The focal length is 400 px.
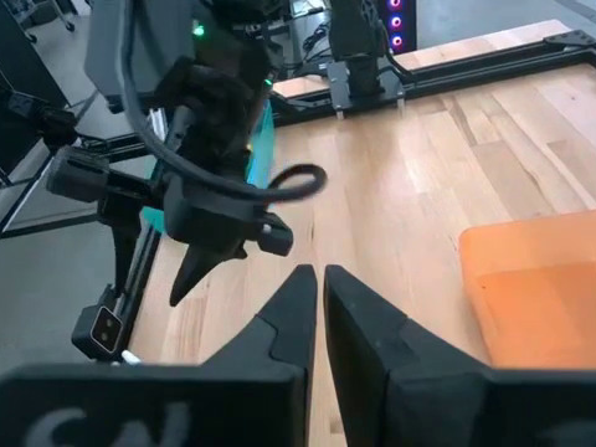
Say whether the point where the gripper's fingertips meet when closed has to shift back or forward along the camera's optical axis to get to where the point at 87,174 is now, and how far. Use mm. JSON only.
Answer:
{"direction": "forward", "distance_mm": 151}

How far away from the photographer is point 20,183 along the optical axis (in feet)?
8.937

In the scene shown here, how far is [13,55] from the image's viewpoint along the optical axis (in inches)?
121.99

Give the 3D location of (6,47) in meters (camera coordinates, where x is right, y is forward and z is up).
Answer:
(-2.253, 3.052, 1.360)

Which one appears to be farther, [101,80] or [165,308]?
[165,308]

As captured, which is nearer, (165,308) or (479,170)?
(165,308)

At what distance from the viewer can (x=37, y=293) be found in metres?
1.852

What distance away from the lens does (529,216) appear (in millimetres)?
484

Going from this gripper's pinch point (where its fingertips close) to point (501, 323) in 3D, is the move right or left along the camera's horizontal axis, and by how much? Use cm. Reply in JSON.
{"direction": "right", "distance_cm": 19.0}

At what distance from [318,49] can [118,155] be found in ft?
7.074

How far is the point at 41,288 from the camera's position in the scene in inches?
73.95

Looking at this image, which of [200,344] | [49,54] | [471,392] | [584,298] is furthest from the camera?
[49,54]

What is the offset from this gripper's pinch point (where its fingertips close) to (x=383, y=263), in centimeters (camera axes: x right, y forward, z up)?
(9.3, 37.3, -2.8)

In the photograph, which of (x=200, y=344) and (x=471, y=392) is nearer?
(x=471, y=392)

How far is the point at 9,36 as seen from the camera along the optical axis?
10.169 ft

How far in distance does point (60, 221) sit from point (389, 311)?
2.593 meters

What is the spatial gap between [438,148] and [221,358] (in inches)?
23.95

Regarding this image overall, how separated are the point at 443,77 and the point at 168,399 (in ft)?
2.604

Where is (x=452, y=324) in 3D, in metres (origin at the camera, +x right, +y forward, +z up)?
(0.154, 0.410, -0.101)

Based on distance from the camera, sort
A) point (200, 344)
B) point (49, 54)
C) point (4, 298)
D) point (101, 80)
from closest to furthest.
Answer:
point (101, 80) < point (200, 344) < point (4, 298) < point (49, 54)

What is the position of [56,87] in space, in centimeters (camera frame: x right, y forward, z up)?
(-216.5, 355.3, 121.9)

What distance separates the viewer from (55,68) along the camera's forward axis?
3.786m

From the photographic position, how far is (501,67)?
2.341ft

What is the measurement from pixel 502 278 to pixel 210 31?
0.372 metres

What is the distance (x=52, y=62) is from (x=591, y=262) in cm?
467.5

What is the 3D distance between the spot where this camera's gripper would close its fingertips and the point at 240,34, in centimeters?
21.1

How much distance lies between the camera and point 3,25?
3065mm
